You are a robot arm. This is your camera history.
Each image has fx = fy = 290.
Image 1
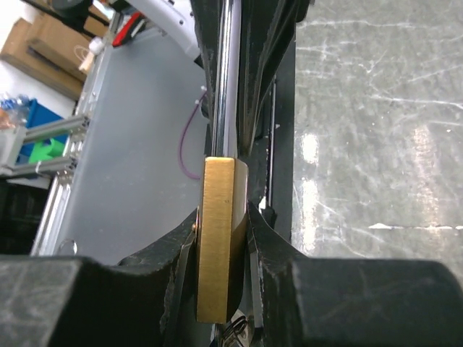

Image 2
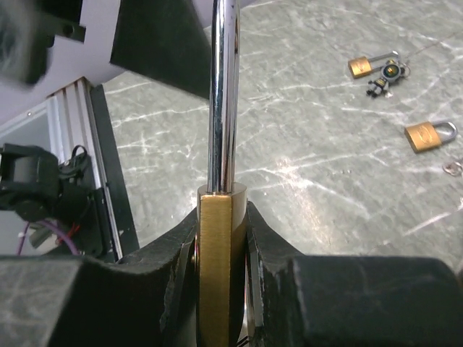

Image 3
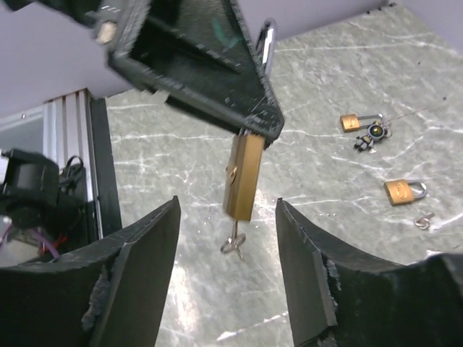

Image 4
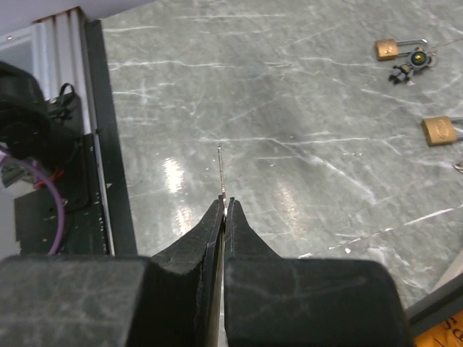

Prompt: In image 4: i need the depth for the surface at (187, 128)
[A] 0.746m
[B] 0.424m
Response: [B]

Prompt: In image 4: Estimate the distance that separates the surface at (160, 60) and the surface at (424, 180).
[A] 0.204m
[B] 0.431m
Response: [B]

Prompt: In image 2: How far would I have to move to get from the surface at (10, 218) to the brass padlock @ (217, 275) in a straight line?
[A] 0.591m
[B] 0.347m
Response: [A]

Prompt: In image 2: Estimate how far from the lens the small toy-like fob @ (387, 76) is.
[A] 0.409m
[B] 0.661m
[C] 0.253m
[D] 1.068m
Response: [A]

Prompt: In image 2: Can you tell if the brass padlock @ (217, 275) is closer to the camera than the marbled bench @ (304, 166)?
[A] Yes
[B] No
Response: [A]

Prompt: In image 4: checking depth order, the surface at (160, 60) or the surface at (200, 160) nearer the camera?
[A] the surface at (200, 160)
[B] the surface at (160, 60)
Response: [A]

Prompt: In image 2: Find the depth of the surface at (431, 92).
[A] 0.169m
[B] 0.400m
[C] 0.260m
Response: [B]

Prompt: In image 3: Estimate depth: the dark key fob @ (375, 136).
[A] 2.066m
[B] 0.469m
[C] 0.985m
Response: [B]

